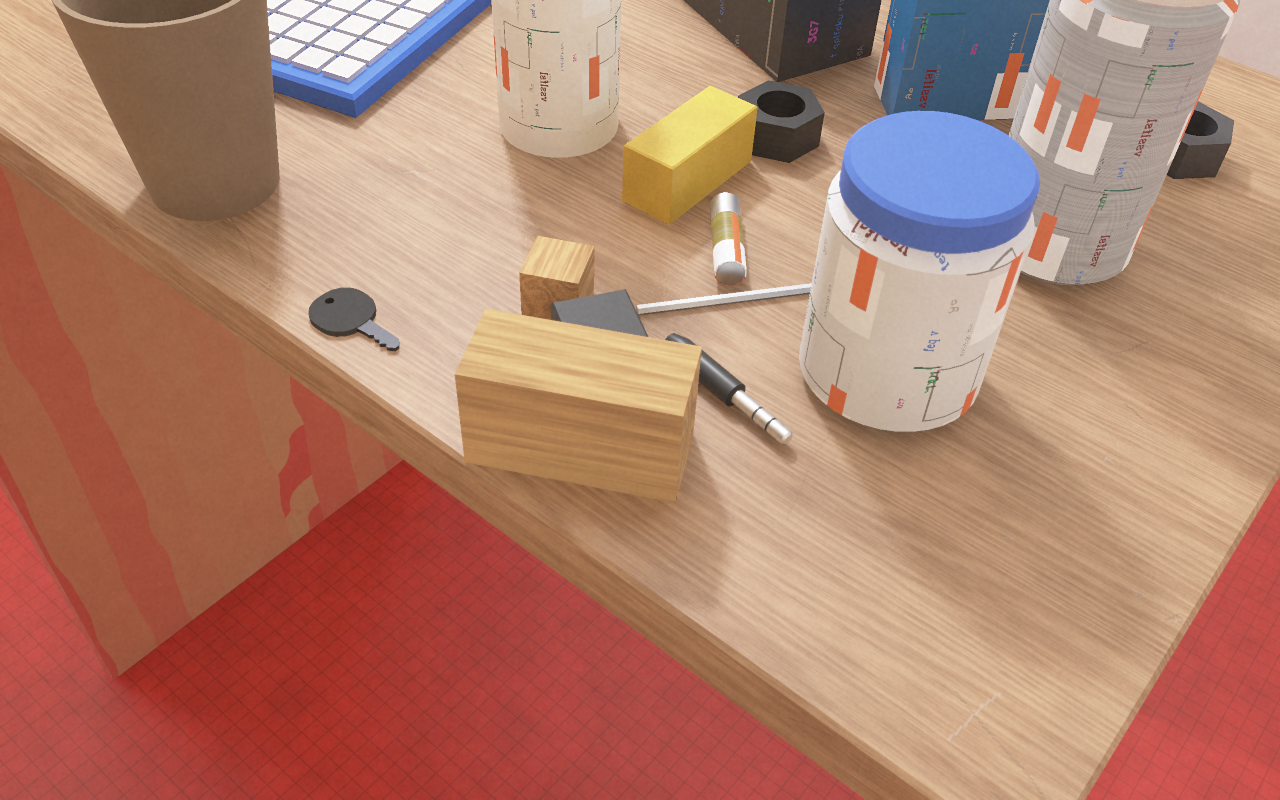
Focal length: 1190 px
* **pixel x=631, y=753 distance from the cube @ x=555, y=275:** 37.3 in
* **the jar @ x=916, y=268/the cube @ x=555, y=275 closer to camera:** The jar
* **distance from camera to the block @ x=578, y=404:** 16.3 in
